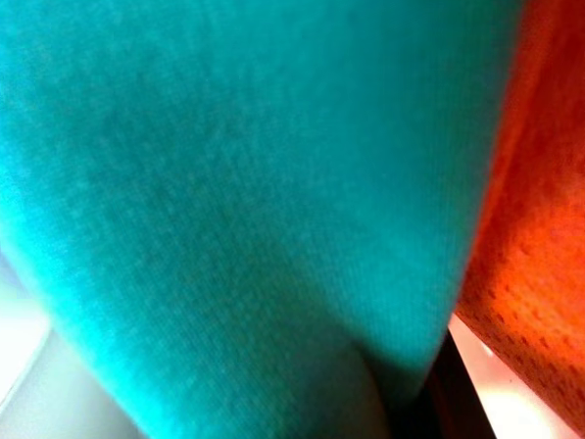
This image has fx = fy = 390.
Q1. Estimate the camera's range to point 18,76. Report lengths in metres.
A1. 0.041

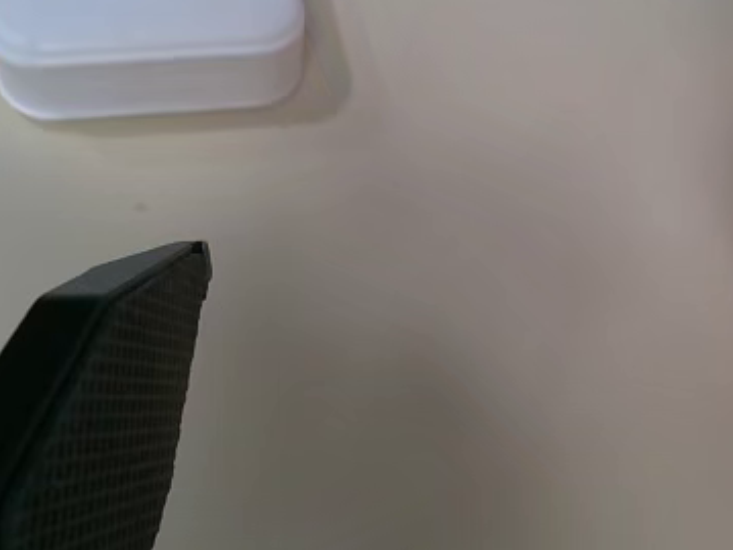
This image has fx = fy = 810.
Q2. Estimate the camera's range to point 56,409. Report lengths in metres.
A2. 0.066

